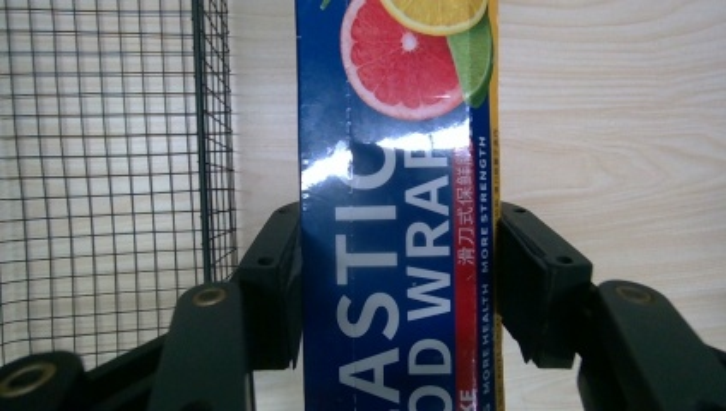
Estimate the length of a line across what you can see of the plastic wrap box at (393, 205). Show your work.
Real size ≈ 4.5 cm
Edge pixels: (299, 207), (498, 203)
Apparent size = √((498 - 299)² + (207 - 203)²) = 199 px
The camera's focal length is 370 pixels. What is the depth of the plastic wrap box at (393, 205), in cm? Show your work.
Depth = focal length × real size / apparent size = 370 × 4.5 / 199 = 8.4 cm
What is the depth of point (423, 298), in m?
0.083
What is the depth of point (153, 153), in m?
0.244
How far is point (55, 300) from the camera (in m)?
0.240
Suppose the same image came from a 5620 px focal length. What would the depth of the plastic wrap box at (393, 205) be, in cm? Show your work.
Depth = focal length × real size / apparent size = 5620 × 4.5 / 199 = 127.1 cm
